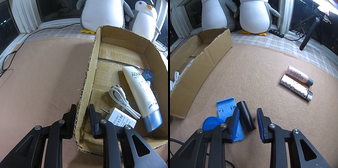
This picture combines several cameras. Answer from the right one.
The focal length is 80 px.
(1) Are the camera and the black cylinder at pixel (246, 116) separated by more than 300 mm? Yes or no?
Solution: No.
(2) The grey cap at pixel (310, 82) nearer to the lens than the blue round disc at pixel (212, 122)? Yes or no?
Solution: No.
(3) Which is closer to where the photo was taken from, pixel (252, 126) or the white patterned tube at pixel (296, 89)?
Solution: Pixel (252, 126).
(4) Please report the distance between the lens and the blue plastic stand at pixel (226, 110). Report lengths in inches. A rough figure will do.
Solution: 5 in.
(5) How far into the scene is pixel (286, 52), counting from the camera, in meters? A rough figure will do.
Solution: 0.22 m.
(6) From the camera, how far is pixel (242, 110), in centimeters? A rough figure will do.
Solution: 12 cm.
